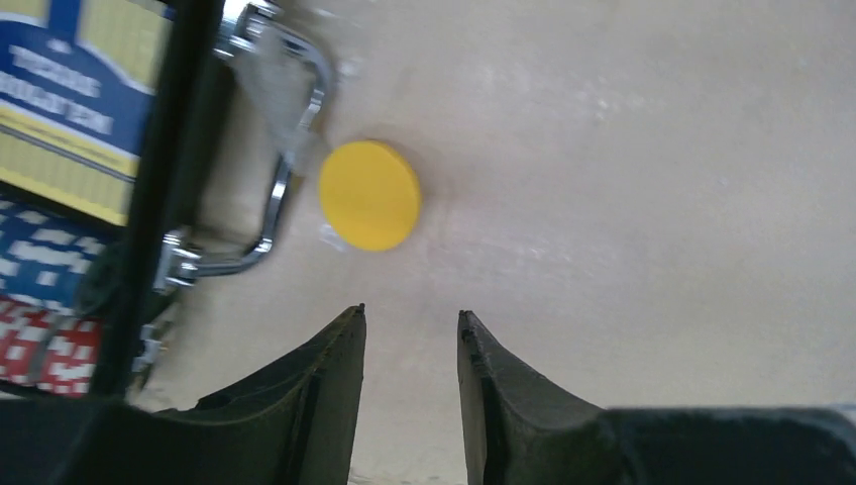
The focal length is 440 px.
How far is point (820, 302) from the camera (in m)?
0.236
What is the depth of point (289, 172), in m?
0.194
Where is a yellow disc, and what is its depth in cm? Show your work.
Pixel: (369, 196)
Edges: (369, 140), (369, 250)
Size in pixels = 250 − 140 = 110 px
Physical size ≈ 5.1 cm
Depth = focal length × physical size / size in pixels = 440 × 5.1 / 110 = 20.4 cm
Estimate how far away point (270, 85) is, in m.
0.158
